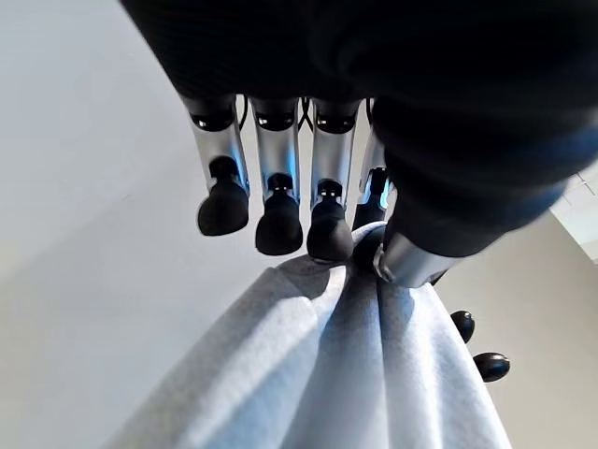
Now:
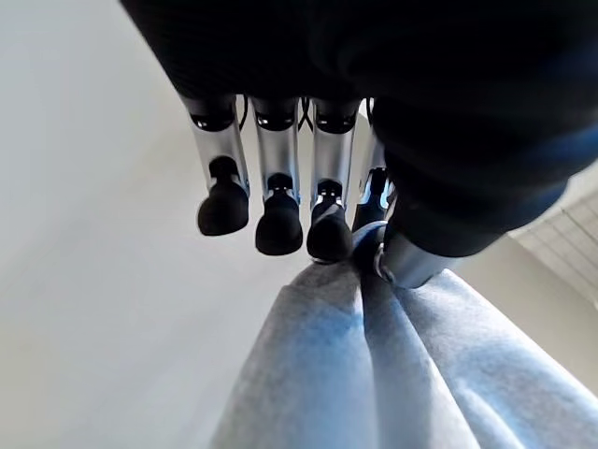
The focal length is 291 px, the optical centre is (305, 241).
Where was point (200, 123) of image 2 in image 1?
on the gripper
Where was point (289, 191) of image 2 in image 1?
on the gripper
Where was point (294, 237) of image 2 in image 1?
on the gripper
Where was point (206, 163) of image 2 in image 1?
on the gripper
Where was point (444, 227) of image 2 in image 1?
on the gripper
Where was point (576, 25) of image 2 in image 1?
on the gripper
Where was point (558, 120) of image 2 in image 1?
on the gripper
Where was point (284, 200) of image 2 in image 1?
on the gripper
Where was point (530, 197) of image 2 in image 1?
on the gripper
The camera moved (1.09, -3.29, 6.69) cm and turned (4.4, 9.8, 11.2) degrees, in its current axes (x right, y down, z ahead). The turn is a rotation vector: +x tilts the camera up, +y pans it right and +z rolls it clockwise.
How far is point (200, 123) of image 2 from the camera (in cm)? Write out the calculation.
Match in image 1: it moves with the camera, so can't triangulate
Estimated depth ≈ 11.1 cm
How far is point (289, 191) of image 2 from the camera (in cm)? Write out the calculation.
Match in image 1: it moves with the camera, so can't triangulate
Estimated depth ≈ 14.5 cm
